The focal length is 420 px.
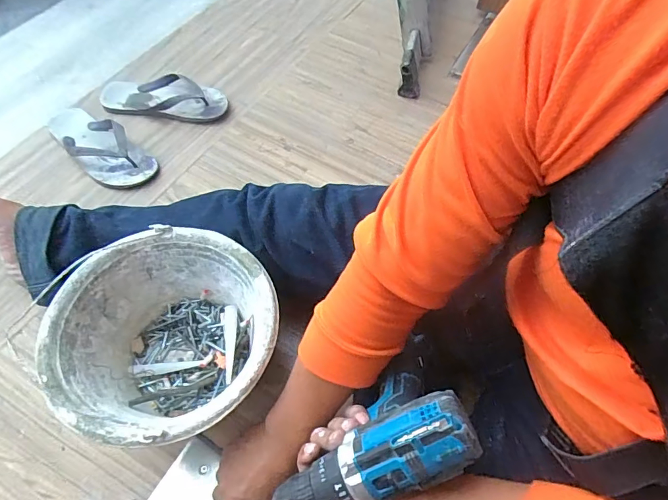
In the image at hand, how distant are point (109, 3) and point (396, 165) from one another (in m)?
0.78

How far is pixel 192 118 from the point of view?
806mm

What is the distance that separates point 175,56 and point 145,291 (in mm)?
565

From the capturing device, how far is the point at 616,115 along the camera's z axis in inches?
8.22

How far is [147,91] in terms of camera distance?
2.731 feet

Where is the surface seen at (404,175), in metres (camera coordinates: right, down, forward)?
(0.060, -0.063, 0.354)

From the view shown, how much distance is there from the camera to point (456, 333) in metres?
0.47

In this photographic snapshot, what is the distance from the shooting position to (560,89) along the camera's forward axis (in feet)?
0.72

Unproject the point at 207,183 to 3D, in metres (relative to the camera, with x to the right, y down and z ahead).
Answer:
(-0.222, -0.117, 0.740)

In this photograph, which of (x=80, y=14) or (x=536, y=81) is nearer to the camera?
(x=536, y=81)

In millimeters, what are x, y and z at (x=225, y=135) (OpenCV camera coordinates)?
(-205, -216, 796)

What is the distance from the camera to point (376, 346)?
39.6 cm

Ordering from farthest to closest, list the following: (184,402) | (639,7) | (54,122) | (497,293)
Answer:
(54,122) → (184,402) → (497,293) → (639,7)

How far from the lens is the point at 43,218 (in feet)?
1.95

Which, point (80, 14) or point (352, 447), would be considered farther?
point (80, 14)

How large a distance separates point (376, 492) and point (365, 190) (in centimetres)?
33.6

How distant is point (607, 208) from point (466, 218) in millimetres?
102

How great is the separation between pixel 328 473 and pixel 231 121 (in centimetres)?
65.8

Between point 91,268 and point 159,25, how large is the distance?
0.73m

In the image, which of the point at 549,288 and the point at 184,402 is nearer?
the point at 549,288

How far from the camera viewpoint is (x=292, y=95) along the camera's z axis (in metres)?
0.85

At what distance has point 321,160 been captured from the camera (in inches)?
30.76

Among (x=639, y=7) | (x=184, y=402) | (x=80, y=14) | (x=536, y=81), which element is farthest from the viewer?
(x=80, y=14)
